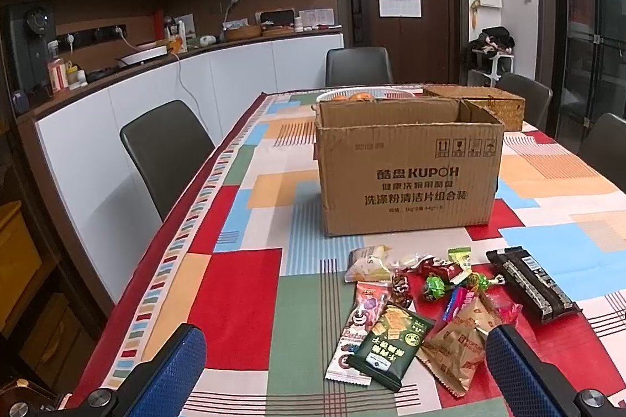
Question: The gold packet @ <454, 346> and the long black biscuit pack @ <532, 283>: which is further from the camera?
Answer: The long black biscuit pack

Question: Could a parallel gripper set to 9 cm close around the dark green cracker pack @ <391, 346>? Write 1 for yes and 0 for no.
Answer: 1

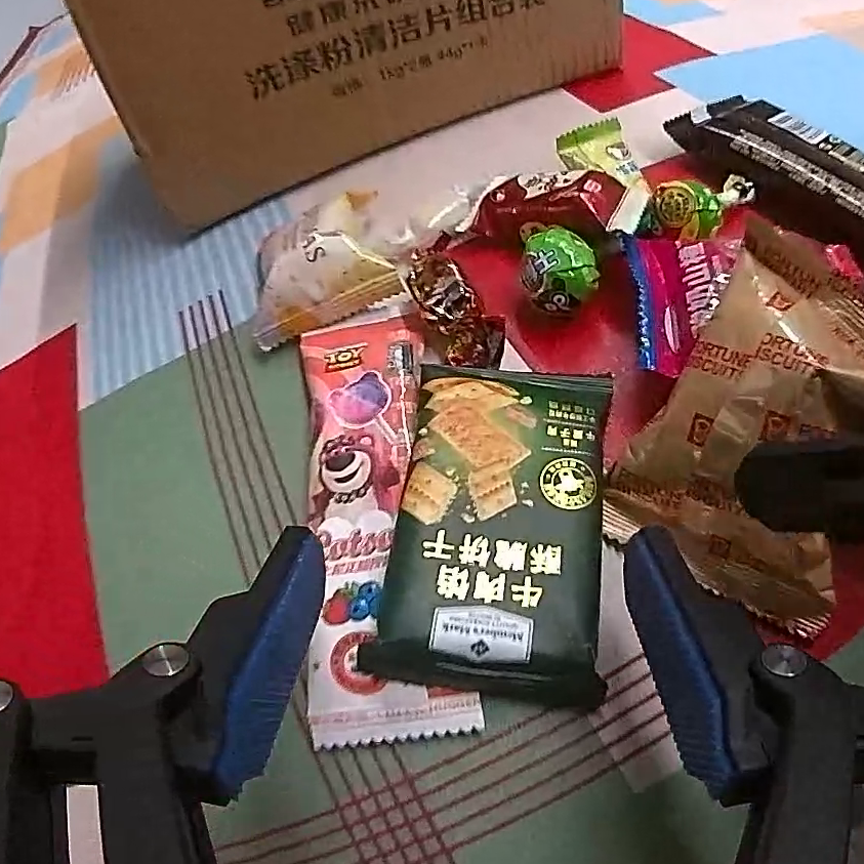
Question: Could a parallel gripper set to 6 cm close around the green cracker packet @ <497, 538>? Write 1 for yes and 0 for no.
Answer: 1

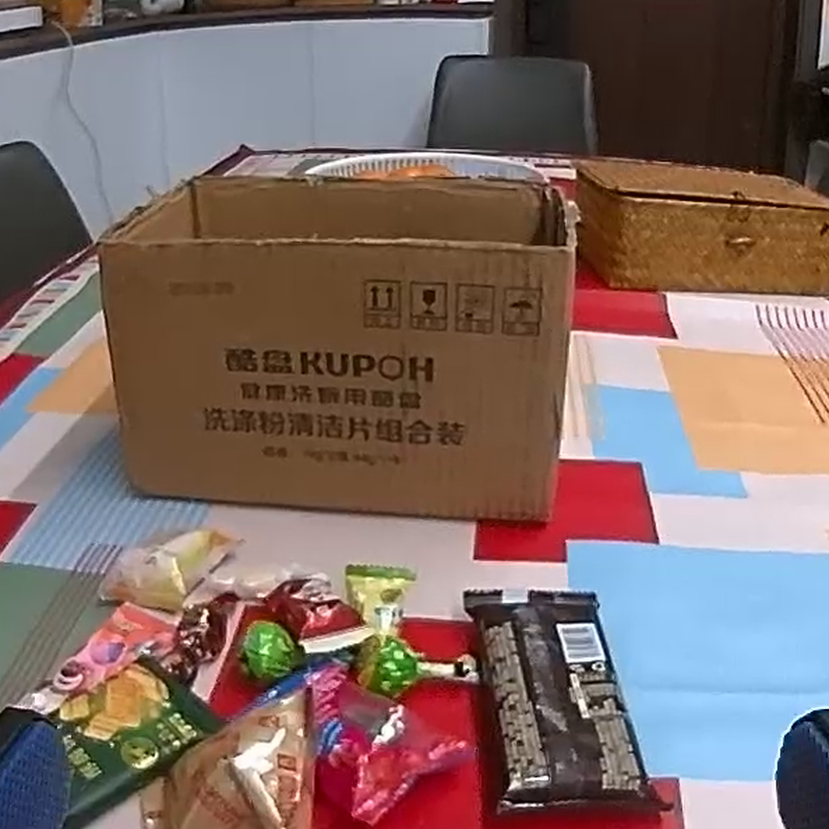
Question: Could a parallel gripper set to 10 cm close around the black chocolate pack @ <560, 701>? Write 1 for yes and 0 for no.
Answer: 1

